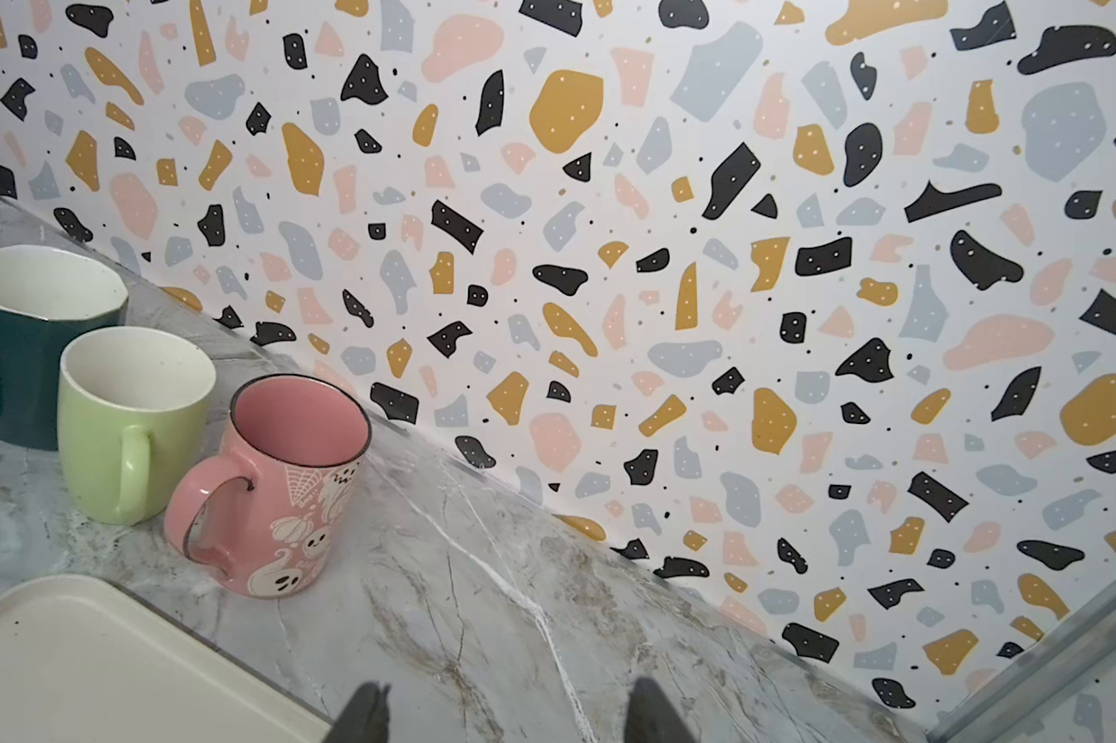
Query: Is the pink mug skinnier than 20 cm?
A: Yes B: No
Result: A: Yes
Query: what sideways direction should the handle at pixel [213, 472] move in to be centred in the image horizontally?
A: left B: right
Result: B: right
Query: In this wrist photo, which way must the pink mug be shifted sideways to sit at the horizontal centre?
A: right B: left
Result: A: right
